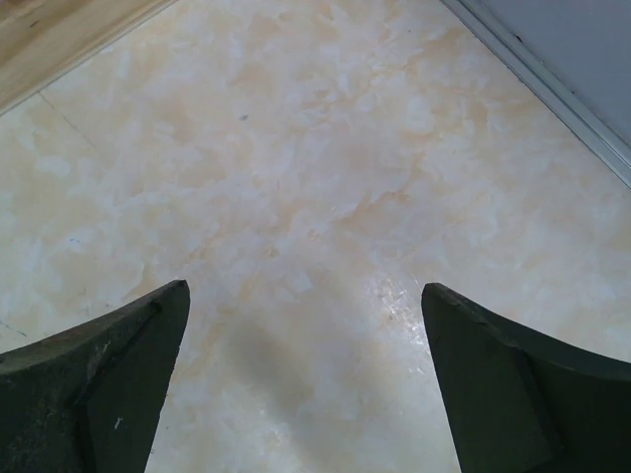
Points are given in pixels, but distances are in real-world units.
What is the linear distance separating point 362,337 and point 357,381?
0.025 metres

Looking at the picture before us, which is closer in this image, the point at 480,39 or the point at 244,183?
the point at 244,183

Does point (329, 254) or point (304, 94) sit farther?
point (304, 94)

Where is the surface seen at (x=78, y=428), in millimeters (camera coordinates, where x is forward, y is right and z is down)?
(80, -49, 40)

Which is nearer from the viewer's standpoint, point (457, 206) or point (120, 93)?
point (457, 206)

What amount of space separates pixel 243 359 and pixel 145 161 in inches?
5.84

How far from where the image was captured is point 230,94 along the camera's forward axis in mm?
277

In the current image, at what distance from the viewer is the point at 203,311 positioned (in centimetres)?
24.4

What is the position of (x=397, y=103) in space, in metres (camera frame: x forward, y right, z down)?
(0.273, 0.057, -0.092)

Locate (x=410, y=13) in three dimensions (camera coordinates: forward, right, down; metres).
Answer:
(0.289, 0.070, -0.164)

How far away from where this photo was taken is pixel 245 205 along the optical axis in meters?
0.259

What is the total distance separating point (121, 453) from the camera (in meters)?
0.098

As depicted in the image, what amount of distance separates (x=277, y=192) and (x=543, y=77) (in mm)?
209

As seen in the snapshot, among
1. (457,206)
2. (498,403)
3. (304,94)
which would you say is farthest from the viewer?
(304,94)

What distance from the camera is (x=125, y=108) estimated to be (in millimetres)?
277

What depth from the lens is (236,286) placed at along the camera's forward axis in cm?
24.7

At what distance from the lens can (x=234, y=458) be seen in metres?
0.224

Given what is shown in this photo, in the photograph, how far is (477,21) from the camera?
29.2 cm

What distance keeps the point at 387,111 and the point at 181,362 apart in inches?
8.31

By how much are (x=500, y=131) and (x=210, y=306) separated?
0.224 meters

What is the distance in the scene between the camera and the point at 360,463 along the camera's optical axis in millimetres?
222

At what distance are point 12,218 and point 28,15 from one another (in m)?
0.127

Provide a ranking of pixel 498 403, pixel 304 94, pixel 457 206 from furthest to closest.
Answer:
pixel 304 94, pixel 457 206, pixel 498 403
